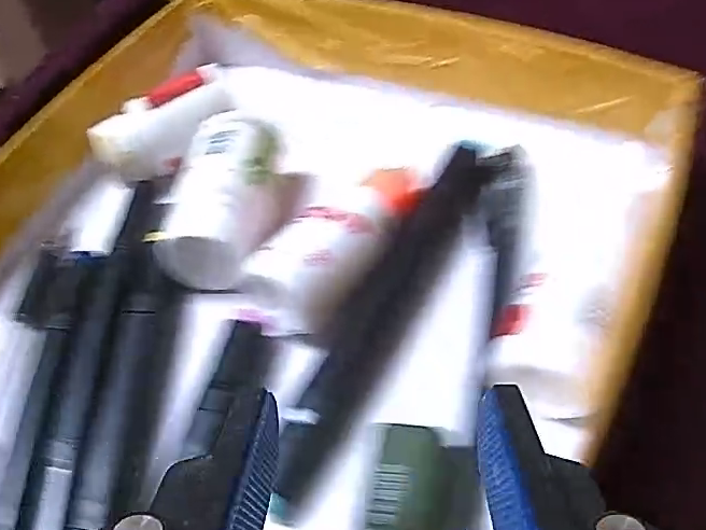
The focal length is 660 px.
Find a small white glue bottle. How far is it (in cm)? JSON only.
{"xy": [301, 276], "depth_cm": 18.7}
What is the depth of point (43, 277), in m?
0.230
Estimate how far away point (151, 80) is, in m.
0.283
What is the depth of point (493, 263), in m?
0.207
